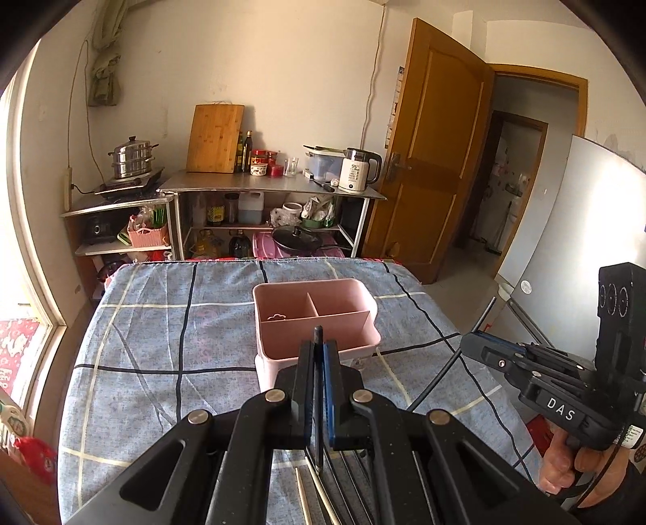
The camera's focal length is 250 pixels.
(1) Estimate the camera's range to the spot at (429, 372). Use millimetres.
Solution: 393 millimetres from the camera.
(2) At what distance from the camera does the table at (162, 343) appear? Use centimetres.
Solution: 34.7 centimetres.
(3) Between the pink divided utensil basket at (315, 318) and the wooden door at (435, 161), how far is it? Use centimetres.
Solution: ~154.1 centimetres
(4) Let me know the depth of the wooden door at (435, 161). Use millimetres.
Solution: That's 1351 millimetres.
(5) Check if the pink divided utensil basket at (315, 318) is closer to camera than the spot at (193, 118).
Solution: Yes.
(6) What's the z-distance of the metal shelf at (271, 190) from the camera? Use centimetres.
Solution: The metal shelf at (271, 190) sits about 112.8 centimetres away.
